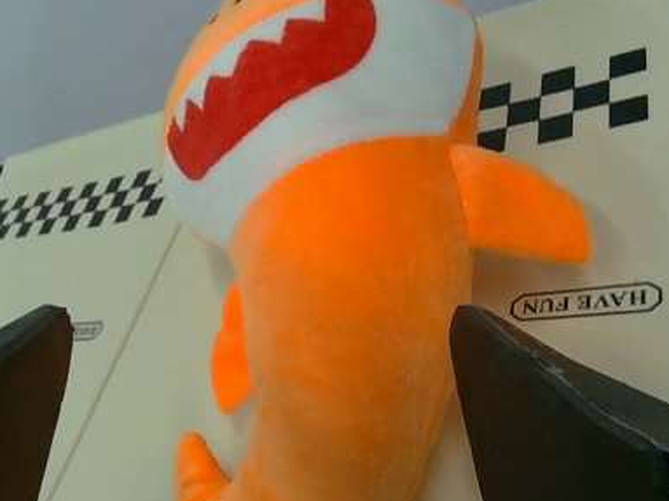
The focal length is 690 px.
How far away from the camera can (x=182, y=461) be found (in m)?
0.20

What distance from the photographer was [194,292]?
0.29m

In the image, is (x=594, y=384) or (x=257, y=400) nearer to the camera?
(x=594, y=384)

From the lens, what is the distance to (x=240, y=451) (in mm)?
226

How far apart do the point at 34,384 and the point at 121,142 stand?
0.32m

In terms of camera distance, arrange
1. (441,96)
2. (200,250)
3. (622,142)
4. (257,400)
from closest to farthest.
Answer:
(257,400) < (441,96) < (622,142) < (200,250)

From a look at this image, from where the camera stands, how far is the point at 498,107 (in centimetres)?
27.4

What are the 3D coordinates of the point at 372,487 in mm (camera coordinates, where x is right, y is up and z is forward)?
(9, -54, 160)

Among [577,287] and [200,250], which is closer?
[577,287]

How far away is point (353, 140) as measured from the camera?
177mm

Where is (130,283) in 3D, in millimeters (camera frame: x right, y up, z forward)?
(-98, -16, 322)

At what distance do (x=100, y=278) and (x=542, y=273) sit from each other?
220 mm

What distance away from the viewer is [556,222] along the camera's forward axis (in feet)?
0.63

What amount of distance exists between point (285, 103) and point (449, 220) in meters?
0.05

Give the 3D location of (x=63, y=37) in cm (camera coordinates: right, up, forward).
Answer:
(-24.3, 19.2, 59.0)

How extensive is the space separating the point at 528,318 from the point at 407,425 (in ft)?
0.21

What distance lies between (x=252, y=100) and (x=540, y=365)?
0.364 ft

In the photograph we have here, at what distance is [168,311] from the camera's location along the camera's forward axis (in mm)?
292

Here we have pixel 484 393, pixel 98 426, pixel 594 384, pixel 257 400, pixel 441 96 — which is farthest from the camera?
pixel 98 426

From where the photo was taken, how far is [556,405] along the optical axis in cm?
9.9

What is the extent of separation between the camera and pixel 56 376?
0.14 m

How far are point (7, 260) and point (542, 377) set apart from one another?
1.245 feet

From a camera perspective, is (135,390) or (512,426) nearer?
(512,426)
